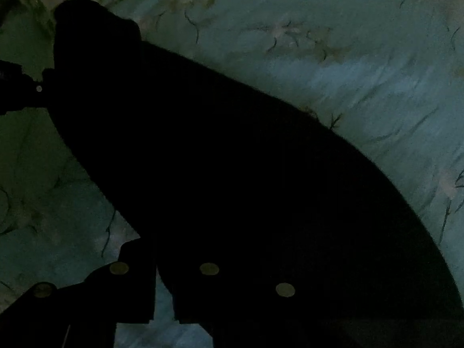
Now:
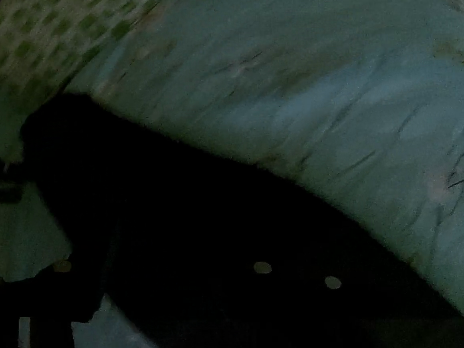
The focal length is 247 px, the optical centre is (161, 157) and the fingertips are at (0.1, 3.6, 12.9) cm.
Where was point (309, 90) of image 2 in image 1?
[345, 63]
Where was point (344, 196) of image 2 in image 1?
[371, 161]
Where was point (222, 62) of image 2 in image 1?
[263, 23]
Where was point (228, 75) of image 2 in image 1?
[269, 33]
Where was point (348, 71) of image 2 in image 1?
[380, 60]
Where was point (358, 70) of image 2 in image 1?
[390, 62]
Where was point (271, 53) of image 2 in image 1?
[311, 26]
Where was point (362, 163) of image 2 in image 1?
[387, 139]
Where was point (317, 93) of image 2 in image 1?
[352, 68]
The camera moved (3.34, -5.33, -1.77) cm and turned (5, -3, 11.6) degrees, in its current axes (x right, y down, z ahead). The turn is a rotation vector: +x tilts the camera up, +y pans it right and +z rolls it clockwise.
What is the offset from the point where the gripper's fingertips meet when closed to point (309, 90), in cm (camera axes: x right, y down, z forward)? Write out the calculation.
Same point in image 1: (345, 63)
Lens distortion: too large to triangulate
Depth by eye ≈ 21.4 cm
Right of the camera ≈ 15.2 cm
Down from the camera ≈ -6.9 cm
From the fingertips = (right, down, depth) − fingertips = (15.2, -6.9, 21.4) − (0.1, 3.6, 12.9) = (15.1, -10.5, 8.5) cm
Between the fingers? no
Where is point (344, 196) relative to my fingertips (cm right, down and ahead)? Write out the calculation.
Same point in image 1: (371, 161)
Lens distortion: too large to triangulate
Depth by eye ≈ 16.3 cm
Right of the camera ≈ 15.3 cm
Down from the camera ≈ 3.3 cm
From the fingertips = (right, down, depth) − fingertips = (15.3, 3.3, 16.3) − (0.1, 3.6, 12.9) = (15.2, -0.3, 3.4) cm
Between the fingers? no
